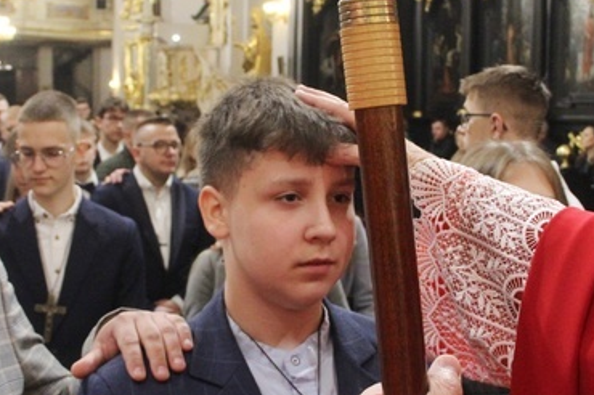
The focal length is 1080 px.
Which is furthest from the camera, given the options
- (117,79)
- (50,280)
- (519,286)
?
(117,79)

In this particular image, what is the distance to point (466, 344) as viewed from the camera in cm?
180

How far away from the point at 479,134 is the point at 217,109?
115 inches

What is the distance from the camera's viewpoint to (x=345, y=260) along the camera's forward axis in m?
2.03

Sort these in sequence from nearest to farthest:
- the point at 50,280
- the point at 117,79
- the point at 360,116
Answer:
the point at 360,116
the point at 50,280
the point at 117,79

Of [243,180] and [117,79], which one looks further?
[117,79]

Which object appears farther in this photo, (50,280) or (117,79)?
(117,79)

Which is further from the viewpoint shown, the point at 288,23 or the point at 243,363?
the point at 288,23

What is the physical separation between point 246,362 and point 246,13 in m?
16.3

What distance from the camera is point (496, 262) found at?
5.67 feet

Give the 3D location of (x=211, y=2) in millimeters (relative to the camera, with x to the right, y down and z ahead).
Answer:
(-1550, -3517, 19389)

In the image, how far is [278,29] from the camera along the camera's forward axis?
15.5m

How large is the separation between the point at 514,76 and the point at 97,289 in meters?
2.13

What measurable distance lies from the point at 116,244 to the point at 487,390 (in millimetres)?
2236

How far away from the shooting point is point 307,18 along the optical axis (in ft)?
47.7

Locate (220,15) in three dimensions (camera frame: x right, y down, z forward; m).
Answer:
(-1.34, -3.20, 18.88)

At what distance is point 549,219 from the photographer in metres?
1.69

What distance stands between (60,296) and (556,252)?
2.99m

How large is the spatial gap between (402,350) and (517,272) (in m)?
0.43

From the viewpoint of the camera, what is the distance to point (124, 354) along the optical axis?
192 centimetres

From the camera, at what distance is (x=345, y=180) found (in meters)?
2.07

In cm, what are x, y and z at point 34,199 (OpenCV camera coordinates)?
(-112, 1, 458)

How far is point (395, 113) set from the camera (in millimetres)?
1339
